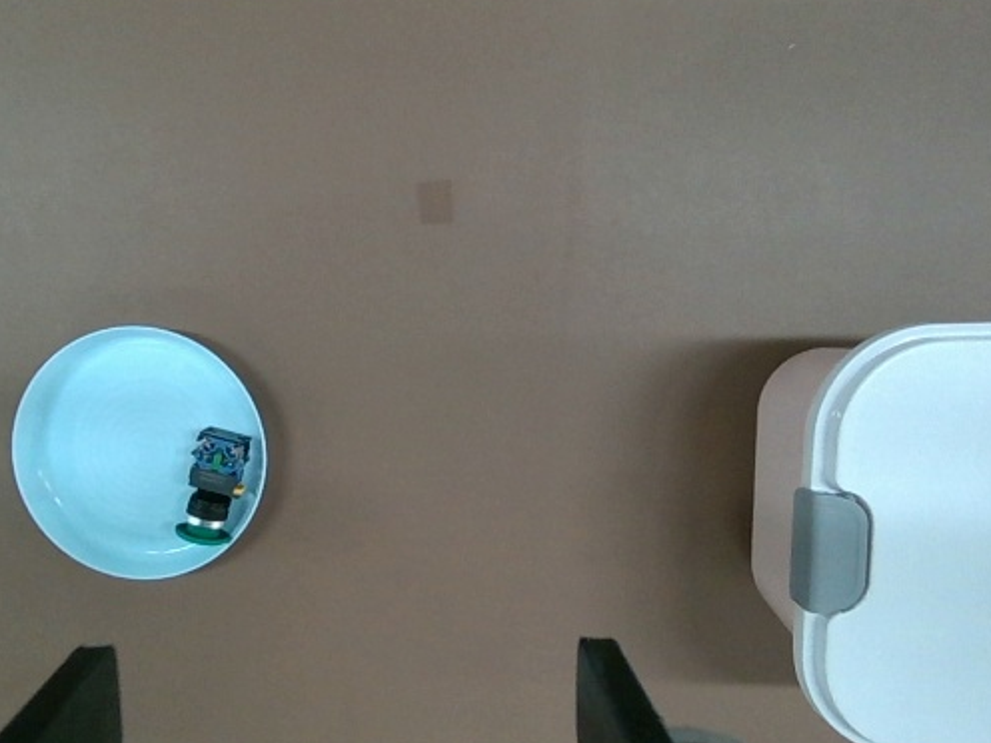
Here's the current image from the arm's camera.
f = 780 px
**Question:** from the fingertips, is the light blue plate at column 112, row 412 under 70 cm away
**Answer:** Yes.

